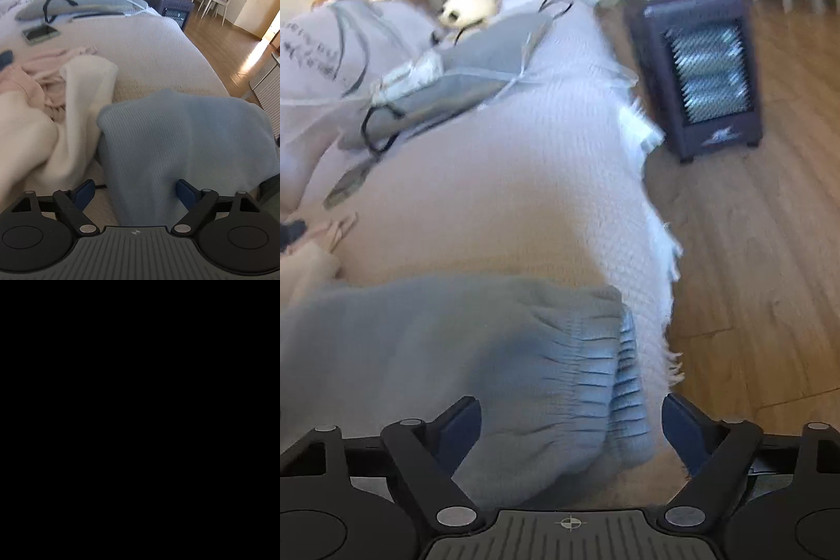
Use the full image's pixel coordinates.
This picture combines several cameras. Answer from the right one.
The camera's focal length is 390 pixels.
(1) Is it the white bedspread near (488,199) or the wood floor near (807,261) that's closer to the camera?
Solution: white bedspread
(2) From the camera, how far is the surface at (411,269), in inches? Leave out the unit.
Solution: 12
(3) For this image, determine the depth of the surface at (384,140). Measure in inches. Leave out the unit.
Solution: 25
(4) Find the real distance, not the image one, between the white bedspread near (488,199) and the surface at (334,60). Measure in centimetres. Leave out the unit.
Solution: 99
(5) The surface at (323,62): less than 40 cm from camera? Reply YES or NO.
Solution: NO
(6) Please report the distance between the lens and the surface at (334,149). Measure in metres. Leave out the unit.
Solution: 0.72
